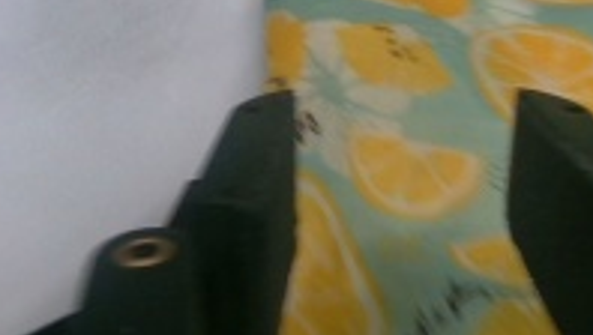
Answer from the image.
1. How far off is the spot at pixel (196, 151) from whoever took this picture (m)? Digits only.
0.171
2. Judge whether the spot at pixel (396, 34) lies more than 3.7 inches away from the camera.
Yes.
